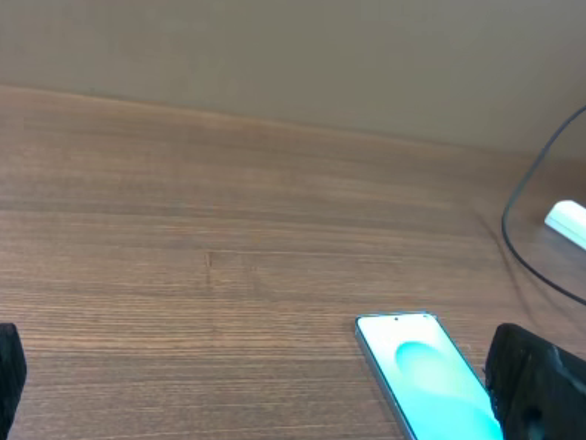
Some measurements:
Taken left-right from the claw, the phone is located 11.1 cm right.
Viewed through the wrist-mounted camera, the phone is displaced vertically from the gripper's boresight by 18.2 cm down.
